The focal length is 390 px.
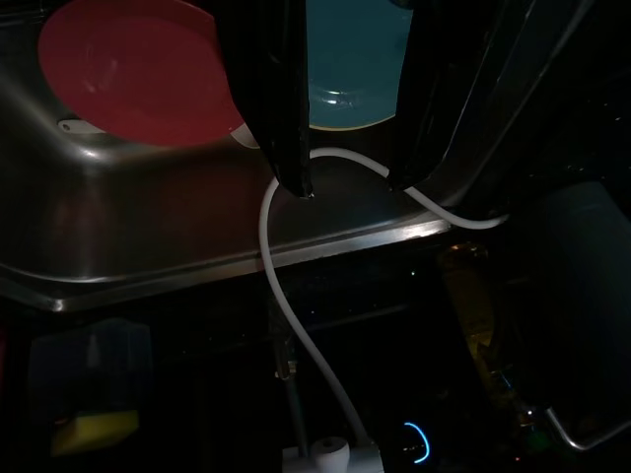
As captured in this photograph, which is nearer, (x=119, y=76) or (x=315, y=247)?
(x=119, y=76)

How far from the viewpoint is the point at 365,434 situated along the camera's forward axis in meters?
0.364

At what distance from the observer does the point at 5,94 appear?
1.235 ft

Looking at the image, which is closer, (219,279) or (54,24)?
(54,24)

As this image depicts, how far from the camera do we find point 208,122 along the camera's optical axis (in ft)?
1.573

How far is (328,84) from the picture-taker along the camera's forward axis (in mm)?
401

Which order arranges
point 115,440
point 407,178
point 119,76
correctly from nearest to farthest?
point 407,178, point 119,76, point 115,440

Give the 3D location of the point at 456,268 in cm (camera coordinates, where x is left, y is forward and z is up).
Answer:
(-18.9, 52.7, -3.2)

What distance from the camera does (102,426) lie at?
17.44 inches

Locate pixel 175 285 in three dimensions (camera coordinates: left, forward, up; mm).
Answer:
(175, 483, -50)

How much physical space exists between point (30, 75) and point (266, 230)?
0.941ft

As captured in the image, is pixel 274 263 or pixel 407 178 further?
pixel 274 263

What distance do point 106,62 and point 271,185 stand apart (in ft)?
0.700

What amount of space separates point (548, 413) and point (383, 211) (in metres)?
0.275

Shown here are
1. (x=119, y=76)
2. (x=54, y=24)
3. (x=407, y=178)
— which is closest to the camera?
(x=407, y=178)

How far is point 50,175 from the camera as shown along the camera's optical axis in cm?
44.7

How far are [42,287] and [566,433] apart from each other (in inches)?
20.48

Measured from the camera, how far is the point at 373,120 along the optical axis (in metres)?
0.432

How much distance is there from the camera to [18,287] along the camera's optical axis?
15.74 inches

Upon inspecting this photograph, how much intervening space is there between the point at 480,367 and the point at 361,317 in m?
0.167

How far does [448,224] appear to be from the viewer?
49.4 cm

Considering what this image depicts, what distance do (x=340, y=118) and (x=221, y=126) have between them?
15.9 centimetres

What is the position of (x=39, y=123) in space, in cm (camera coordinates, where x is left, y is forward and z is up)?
(30.2, 42.2, 13.2)
